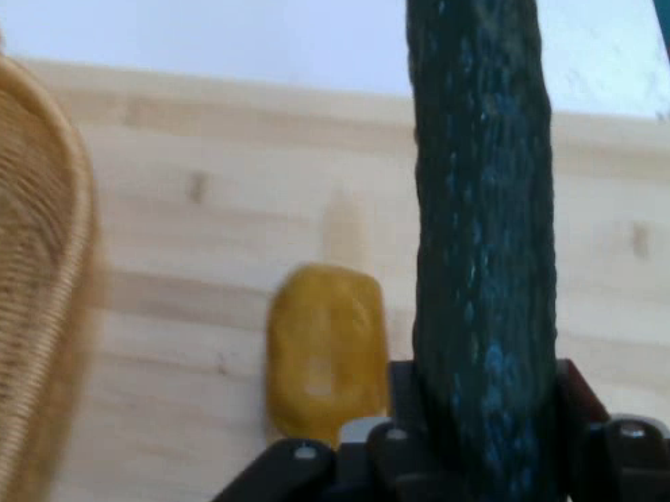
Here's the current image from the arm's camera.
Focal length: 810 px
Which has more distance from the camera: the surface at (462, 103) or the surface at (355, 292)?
The surface at (355, 292)
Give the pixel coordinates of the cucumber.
(482, 226)
